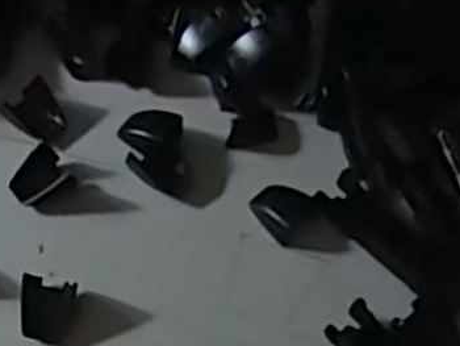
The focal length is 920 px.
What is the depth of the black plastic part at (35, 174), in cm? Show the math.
Edge pixels: (13, 194), (59, 156)
True size ≈ 2.2 cm
Apparent size = √((59 - 13)² + (194 - 156)²) = 60 px
Depth = focal length · true size / apparent size = 920 · 2.2 / 60 = 33.7 cm
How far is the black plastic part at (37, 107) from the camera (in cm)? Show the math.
Edge pixels: (22, 89), (62, 135)
True size ≈ 2.3 cm
Apparent size = √((62 - 22)² + (135 - 89)²) = 61 px
Depth = focal length · true size / apparent size = 920 · 2.3 / 61 = 34.7 cm
